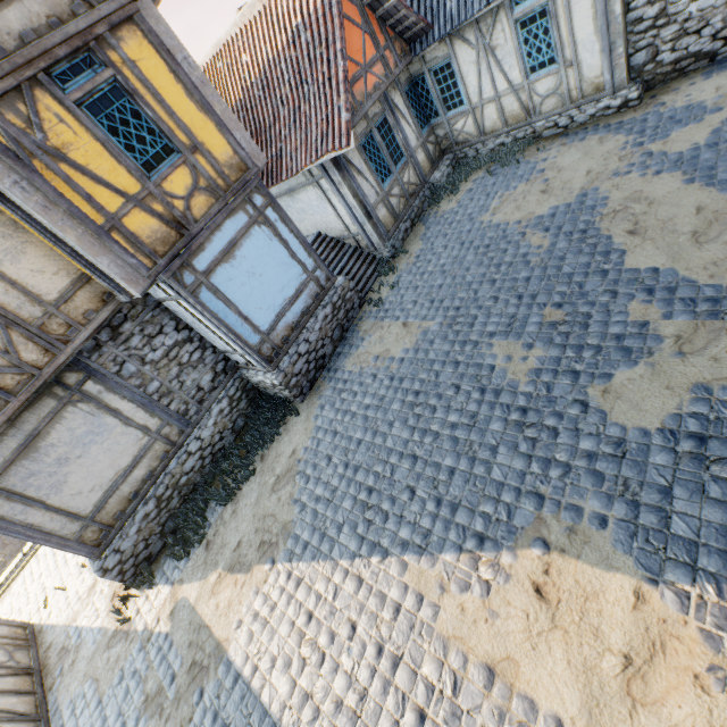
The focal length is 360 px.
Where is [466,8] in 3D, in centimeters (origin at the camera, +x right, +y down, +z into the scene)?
(247, -851, 872)

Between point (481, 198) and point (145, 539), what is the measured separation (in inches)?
465

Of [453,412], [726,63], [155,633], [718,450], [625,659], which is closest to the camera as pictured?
[625,659]

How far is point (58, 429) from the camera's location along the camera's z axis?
6.89 meters

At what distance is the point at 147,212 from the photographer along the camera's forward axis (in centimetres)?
639

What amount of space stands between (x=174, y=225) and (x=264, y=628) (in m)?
7.04

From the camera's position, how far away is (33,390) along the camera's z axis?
241 inches

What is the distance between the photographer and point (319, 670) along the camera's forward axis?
489 cm

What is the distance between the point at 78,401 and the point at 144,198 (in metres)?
4.09

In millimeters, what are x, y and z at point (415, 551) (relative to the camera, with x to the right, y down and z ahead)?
(736, 2679, 5180)

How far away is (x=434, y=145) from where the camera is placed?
11789 mm

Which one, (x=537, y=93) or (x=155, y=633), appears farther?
(x=537, y=93)

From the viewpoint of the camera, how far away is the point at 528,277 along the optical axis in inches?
286

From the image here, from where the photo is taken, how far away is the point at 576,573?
13.4ft

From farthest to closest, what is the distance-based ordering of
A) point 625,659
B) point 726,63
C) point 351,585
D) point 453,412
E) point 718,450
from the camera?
point 726,63 > point 453,412 > point 351,585 > point 718,450 > point 625,659

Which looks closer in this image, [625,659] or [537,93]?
[625,659]

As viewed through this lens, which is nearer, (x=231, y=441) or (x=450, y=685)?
(x=450, y=685)

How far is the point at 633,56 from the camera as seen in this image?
8.52 metres

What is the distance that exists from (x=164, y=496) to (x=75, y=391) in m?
2.92

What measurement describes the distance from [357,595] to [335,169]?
8990 mm

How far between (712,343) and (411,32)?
10.1 meters

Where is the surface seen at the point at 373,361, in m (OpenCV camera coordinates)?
(0.22, -0.04, 8.27)

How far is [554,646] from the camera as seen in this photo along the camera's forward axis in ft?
12.5
